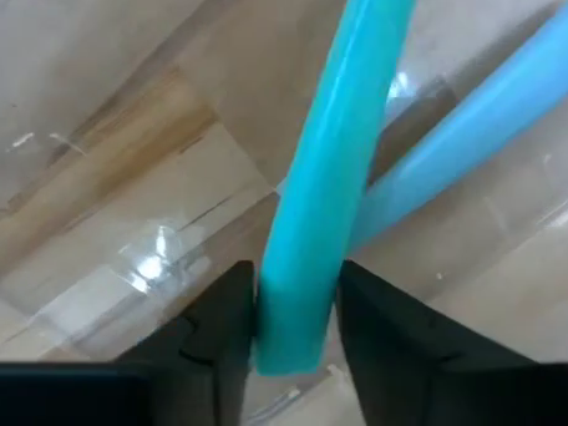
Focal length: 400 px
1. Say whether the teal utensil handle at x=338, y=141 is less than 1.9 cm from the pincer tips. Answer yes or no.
no
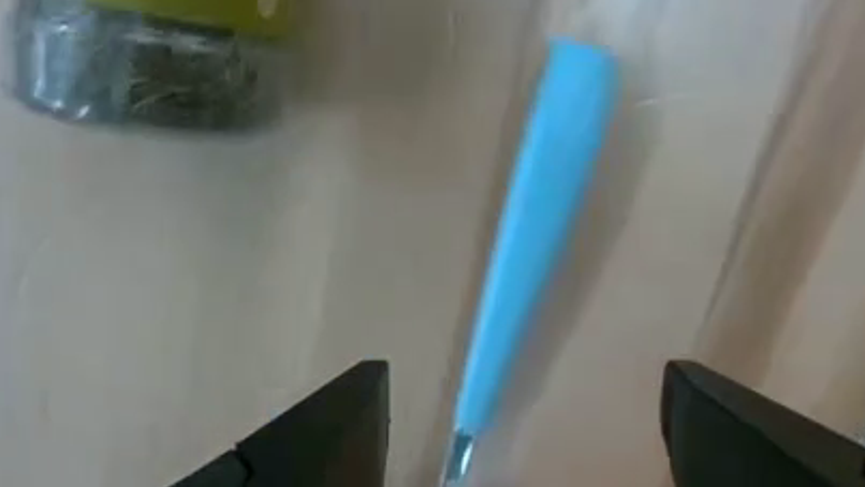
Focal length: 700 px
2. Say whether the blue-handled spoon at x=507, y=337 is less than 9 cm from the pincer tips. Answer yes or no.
yes
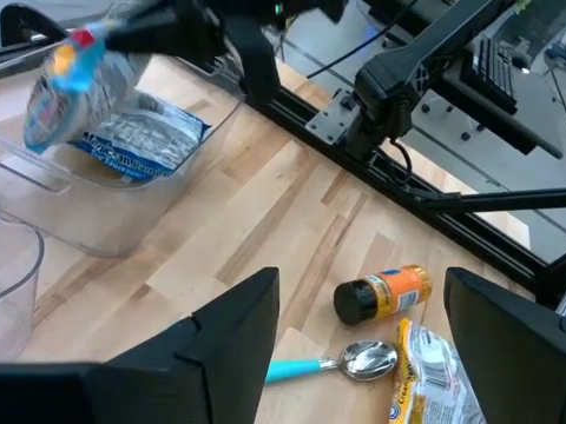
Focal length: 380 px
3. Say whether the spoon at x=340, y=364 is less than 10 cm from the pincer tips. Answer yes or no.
no
